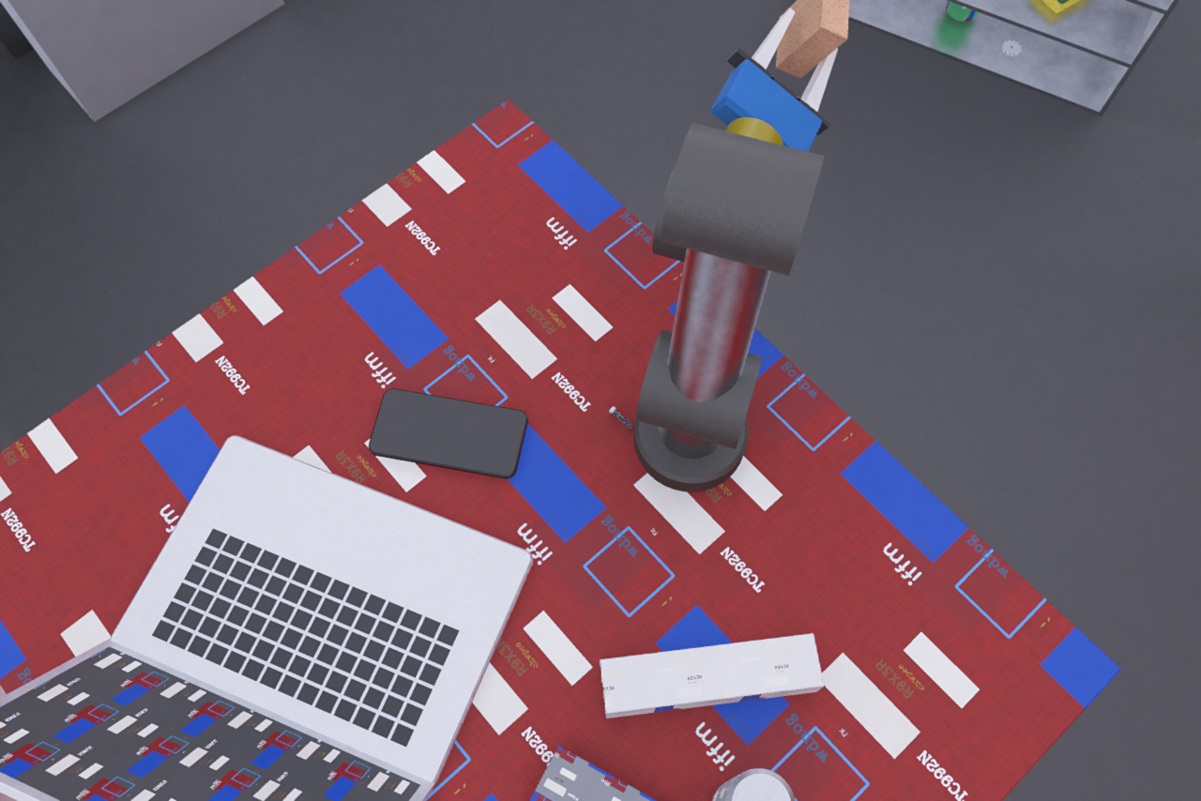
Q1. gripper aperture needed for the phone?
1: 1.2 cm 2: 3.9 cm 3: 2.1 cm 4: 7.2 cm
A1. 4: 7.2 cm

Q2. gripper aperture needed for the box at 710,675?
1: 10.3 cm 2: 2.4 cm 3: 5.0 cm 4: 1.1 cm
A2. 3: 5.0 cm

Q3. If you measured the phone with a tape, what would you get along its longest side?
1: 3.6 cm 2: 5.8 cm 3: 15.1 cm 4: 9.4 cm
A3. 3: 15.1 cm

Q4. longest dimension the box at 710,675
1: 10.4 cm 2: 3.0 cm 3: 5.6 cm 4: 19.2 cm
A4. 4: 19.2 cm

